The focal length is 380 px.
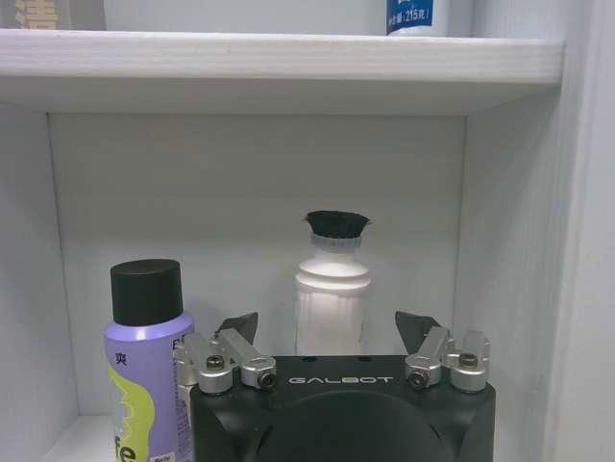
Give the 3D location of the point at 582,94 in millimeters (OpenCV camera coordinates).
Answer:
(101, -52, 139)

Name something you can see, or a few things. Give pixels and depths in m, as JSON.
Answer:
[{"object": "white bottle", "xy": [332, 288], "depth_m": 0.188}, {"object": "purple spray can", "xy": [148, 371], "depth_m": 0.186}]

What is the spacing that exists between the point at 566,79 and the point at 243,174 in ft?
0.586

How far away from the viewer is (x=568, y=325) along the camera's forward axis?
0.495 feet

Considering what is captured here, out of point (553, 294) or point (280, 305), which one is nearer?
point (553, 294)

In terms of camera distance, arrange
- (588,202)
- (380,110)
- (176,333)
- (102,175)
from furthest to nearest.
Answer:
(102,175)
(380,110)
(176,333)
(588,202)

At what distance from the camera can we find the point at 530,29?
0.171m

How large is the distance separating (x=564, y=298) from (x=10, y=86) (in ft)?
0.816

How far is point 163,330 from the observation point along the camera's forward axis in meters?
0.189

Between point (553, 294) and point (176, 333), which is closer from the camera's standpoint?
point (553, 294)

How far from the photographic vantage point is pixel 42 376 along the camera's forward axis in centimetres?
22.5

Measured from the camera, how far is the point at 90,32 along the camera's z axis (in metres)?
0.144

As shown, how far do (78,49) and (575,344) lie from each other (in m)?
0.227

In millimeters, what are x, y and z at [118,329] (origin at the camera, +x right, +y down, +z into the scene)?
(-95, 47, 188)

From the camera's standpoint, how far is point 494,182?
0.208m

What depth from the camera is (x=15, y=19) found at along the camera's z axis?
0.173m

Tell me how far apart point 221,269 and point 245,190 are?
5.7cm

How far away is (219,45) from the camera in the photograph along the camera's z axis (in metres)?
0.145
